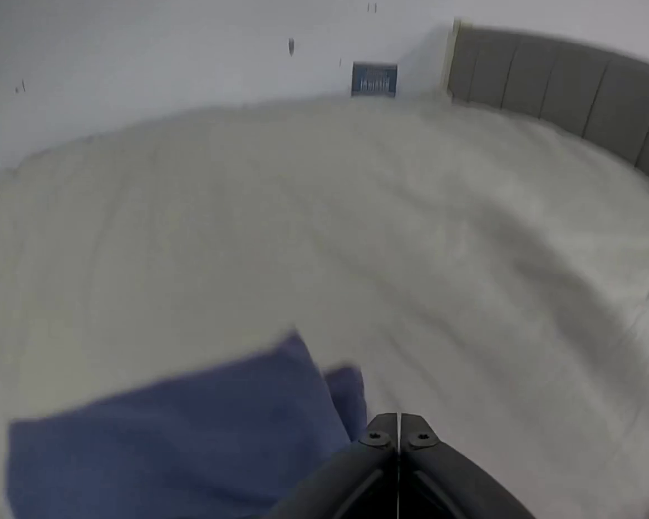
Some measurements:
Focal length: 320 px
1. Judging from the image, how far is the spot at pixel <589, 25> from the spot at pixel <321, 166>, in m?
1.865 metres.
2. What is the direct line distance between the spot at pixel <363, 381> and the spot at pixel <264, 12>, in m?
1.086 metres.
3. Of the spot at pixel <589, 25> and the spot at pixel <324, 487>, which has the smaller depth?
The spot at pixel <324, 487>.
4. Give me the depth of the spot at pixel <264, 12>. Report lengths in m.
0.813 metres.
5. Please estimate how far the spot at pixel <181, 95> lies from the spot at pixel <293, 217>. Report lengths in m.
0.864 metres.
